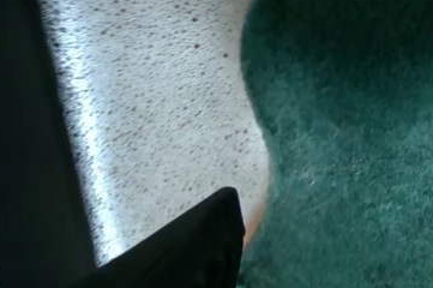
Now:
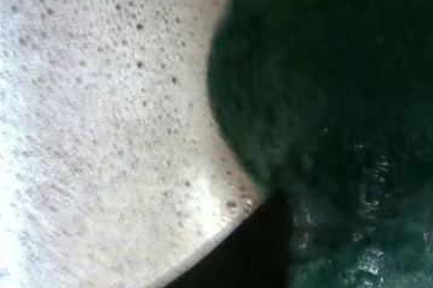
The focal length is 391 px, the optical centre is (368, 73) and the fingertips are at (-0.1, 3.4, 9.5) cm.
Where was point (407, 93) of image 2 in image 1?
[393, 54]
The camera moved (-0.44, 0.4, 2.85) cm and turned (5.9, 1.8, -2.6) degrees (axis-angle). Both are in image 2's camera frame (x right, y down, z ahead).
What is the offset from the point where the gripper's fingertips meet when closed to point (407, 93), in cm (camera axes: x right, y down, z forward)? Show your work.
Same point in image 1: (393, 54)
Lens distortion: small
Without the rotation = (393, 54) rotated by (-5.9, -1.8, 2.6) degrees = (381, 95)
Shift in x = 381 - 407 = -26 px
Pixels from centre = 381 - 368 = 13 px
Depth = (focal length · move right - pixels from centre · move ahead) / shift = (391 · (-0.44) - 13 · 2.85) / (-26) = (-172.04 - 37.05) / (-26) = -209.09 / (-26) = 8.0 cm
Right of the camera = (x - centre x) · depth / focal length = (407 - 368) · 8.0 / 391 = 0.8 cm
Down from the camera = (y - centre y) · depth / focal length = (93 - 73) · 8.0 / 391 = 0.4 cm
From the fingertips = (right, down, depth) - fingertips = (0.8, 0.4, 8.0) - (-0.1, 3.4, 9.5) = (0.9, -3.0, -1.5) cm
If I closed now, would that point be between the fingertips? no
